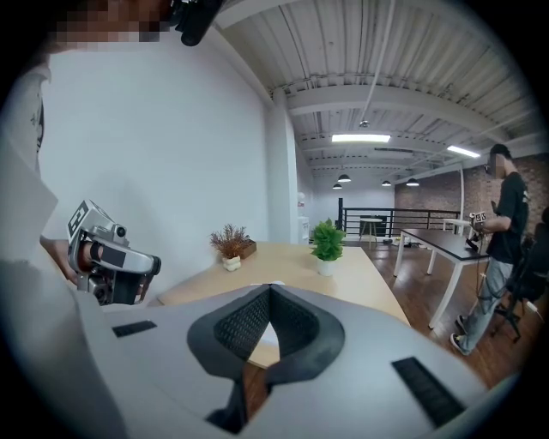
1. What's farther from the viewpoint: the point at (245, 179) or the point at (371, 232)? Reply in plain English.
the point at (371, 232)
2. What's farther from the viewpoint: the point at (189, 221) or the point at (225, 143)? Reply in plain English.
the point at (225, 143)
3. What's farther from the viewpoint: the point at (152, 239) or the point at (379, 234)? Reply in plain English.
the point at (379, 234)
